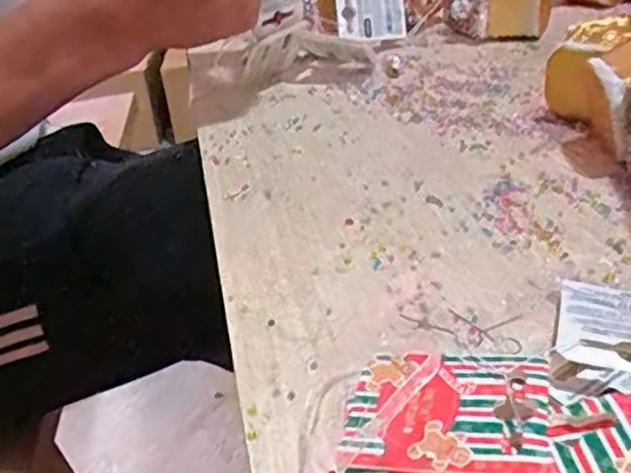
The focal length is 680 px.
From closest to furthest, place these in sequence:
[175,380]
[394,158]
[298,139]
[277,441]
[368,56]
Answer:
[277,441], [394,158], [298,139], [368,56], [175,380]

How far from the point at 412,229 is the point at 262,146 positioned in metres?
0.136

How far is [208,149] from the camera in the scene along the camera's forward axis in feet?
1.351

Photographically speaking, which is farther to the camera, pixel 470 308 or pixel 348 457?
pixel 470 308

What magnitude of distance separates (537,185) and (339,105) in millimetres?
166

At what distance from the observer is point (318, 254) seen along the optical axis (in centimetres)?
30.3

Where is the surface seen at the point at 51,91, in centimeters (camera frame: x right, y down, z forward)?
(-15.1, -8.3, 38.4)

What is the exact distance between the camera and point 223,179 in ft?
1.237

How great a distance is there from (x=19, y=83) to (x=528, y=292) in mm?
292

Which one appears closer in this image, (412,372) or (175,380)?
(412,372)

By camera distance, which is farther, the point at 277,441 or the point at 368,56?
the point at 368,56

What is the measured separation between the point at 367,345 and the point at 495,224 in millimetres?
101

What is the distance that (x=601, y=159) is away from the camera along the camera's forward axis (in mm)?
359

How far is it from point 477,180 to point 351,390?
0.532 feet

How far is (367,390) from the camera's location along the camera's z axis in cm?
22.1

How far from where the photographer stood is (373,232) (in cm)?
31.4

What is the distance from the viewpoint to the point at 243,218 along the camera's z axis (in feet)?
1.110

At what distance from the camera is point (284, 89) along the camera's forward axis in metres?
0.491

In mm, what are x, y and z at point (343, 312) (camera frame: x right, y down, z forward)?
(11, 30, 266)

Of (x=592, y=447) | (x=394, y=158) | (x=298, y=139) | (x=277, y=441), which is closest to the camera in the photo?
(x=592, y=447)

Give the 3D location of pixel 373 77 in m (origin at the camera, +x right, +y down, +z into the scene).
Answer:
(0.043, -0.118, 0.500)

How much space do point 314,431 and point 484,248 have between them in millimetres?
122

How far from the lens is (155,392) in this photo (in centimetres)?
115.7
